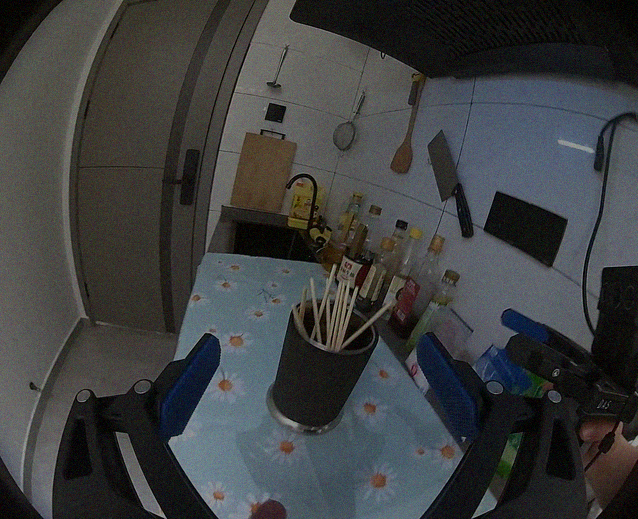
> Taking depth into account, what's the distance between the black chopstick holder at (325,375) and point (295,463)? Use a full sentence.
The vector from the black chopstick holder at (325,375) to point (295,463) has a length of 140 millimeters.
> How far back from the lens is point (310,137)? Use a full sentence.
The camera is separated from point (310,137) by 1105 millimeters.
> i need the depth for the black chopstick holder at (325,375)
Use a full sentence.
Measured from the camera, the black chopstick holder at (325,375) is 246 millimeters away.
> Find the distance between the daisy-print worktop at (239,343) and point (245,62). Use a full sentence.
The vector from the daisy-print worktop at (239,343) to point (245,62) has a length of 1215 millimeters.
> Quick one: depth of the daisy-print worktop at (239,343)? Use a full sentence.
The daisy-print worktop at (239,343) appears at a camera distance of 422 millimeters.
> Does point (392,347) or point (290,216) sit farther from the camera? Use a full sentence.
Seen from the camera, of point (392,347) and point (290,216) the further one is point (290,216).
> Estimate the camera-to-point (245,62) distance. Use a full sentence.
Relative to the camera, point (245,62) sits at a depth of 838 millimeters.
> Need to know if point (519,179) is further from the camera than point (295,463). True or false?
true
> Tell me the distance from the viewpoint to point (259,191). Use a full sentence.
The camera sees point (259,191) at a depth of 1144 millimeters.
